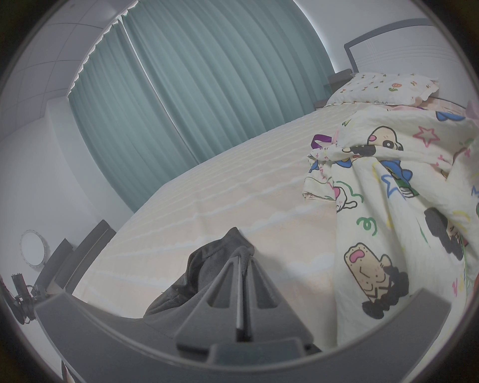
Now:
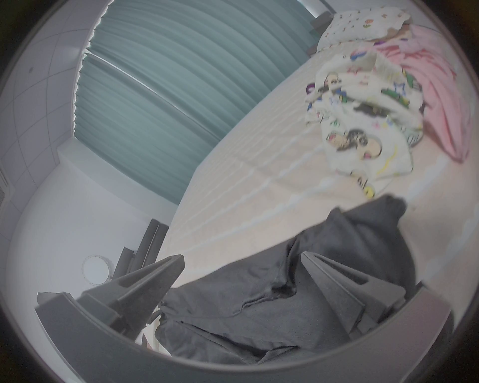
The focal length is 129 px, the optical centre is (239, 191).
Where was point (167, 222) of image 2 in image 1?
[115, 228]
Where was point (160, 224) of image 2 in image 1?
[109, 228]
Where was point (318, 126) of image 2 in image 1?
[325, 209]
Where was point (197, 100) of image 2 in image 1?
[191, 115]
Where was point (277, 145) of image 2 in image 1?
[248, 213]
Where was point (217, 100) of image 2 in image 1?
[210, 122]
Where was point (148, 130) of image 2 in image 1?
[132, 125]
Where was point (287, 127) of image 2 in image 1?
[272, 186]
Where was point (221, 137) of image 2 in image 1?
[201, 161]
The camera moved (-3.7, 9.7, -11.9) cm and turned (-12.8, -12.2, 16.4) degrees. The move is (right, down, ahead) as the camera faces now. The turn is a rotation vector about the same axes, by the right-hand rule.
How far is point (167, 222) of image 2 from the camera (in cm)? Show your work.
Same point in image 1: (115, 228)
Lens distortion: too large to triangulate
Depth by eye ≈ 216.6 cm
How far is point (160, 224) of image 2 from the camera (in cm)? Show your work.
Same point in image 1: (109, 228)
Lens distortion: too large to triangulate
Depth by eye ≈ 199.3 cm
